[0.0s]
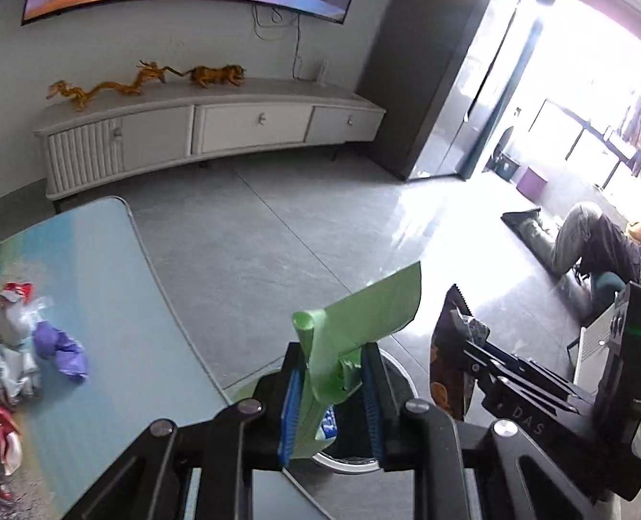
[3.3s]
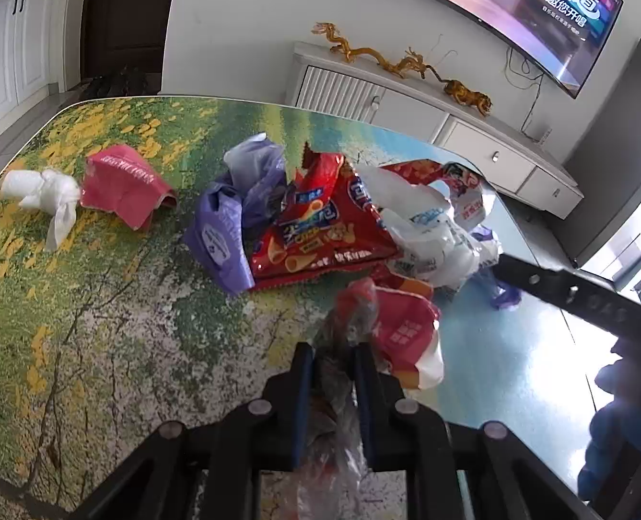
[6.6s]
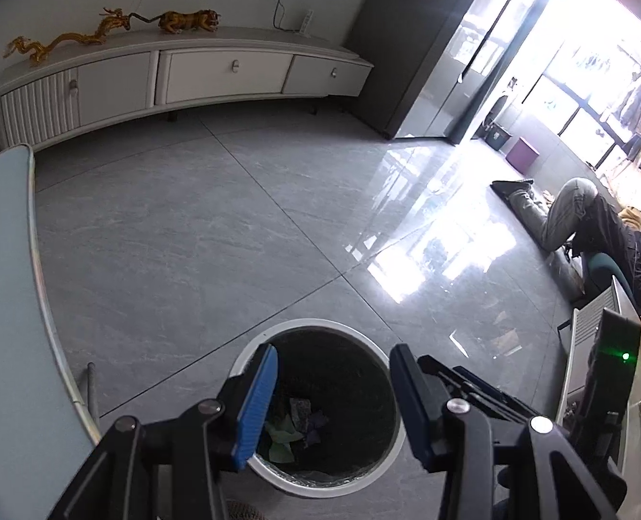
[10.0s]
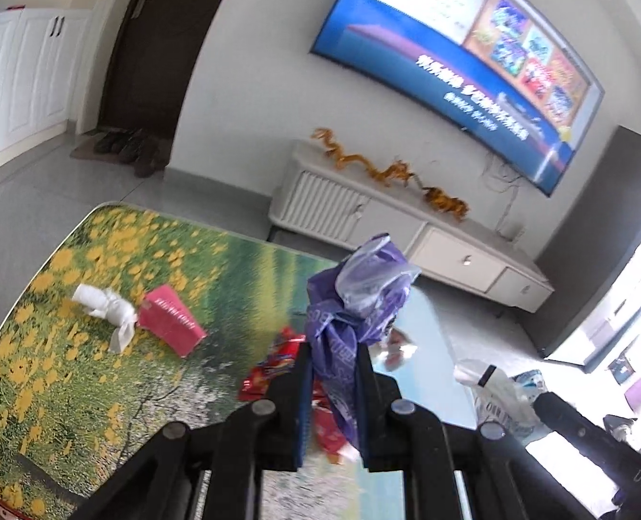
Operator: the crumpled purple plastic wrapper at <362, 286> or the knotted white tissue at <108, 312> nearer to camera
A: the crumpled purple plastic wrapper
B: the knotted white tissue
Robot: A
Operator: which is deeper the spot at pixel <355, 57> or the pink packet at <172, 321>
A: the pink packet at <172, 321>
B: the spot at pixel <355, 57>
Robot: B
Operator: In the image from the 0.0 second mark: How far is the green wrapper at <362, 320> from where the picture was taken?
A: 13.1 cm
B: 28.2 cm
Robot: A
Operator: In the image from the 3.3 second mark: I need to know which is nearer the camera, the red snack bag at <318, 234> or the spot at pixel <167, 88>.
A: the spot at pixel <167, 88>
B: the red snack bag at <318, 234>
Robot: B
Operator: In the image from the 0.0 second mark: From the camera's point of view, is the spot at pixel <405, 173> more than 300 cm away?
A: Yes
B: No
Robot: B
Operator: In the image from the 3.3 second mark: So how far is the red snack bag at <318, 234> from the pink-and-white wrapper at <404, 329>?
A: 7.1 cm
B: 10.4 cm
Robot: A
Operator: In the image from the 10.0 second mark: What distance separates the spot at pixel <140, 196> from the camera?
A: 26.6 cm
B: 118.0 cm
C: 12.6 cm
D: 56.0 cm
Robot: B
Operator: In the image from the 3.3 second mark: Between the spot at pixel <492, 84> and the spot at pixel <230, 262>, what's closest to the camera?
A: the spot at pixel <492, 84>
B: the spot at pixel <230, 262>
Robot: B
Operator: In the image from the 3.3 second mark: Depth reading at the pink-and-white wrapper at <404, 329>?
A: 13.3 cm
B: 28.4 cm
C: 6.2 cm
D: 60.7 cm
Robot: A
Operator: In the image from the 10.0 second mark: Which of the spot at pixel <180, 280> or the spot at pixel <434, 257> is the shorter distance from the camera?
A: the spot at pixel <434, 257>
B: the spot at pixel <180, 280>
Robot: B
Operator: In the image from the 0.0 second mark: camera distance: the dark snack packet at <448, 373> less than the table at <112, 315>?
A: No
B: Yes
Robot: B
